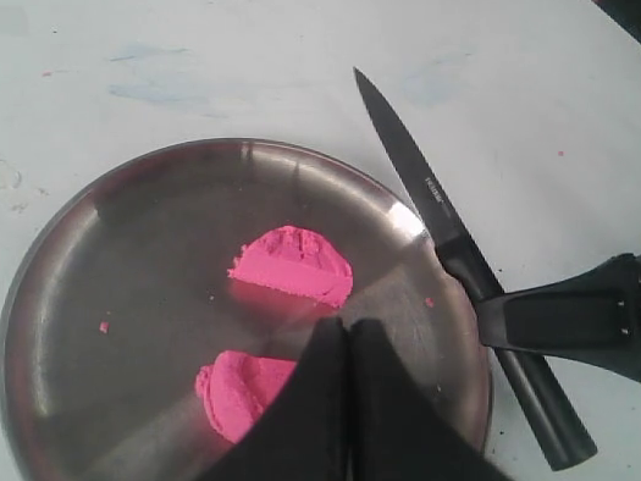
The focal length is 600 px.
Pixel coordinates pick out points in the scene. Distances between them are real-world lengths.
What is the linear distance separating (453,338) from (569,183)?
7.94 inches

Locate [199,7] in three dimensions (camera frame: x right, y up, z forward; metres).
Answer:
(-0.098, 0.188, 0.482)

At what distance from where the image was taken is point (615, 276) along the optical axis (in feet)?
0.81

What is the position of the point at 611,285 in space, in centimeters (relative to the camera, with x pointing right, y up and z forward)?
(11.9, -1.8, 24.6)

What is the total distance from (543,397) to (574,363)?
0.14m

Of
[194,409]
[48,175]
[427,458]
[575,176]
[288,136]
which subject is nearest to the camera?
[427,458]

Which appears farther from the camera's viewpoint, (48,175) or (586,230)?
(586,230)

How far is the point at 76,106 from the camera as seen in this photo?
38.9 centimetres

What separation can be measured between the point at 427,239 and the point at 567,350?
0.501 ft

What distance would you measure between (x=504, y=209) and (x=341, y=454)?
0.40 m

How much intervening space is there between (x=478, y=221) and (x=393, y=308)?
10.8cm

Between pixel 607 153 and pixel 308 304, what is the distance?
33.3 cm

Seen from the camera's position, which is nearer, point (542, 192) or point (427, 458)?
point (427, 458)

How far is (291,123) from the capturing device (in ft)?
1.42

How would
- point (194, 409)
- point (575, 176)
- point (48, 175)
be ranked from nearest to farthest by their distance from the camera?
point (194, 409), point (48, 175), point (575, 176)

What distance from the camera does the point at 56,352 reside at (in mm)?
305

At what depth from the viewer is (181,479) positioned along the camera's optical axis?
0.964 ft

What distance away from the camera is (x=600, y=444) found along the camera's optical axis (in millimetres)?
372

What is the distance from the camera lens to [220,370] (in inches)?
11.86

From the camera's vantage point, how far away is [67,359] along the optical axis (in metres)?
0.30

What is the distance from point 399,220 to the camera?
401mm

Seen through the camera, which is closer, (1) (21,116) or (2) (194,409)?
(2) (194,409)

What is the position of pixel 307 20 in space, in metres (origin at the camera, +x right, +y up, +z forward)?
(-0.012, 0.191, 0.512)
